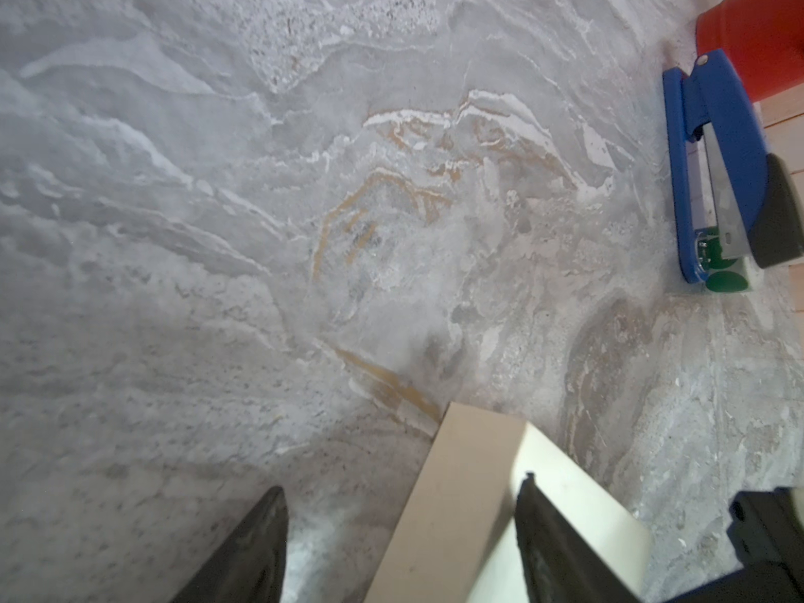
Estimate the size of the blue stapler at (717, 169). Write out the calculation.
Physical size ≈ 13.5 cm
Edge pixels: (685, 74), (748, 258)
Size in the image = √((748 - 685)² + (258 - 74)²) = 194 px
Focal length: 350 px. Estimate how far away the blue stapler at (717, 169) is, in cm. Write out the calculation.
Depth = focal length · physical size / size in the image = 350 · 13.5 / 194 = 24.4 cm
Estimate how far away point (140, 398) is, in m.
0.08
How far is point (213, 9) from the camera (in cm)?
9.8
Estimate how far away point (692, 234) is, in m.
0.26
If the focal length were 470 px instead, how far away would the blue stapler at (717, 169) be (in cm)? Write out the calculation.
Depth = focal length · physical size / size in the image = 470 · 13.5 / 194 = 32.7 cm
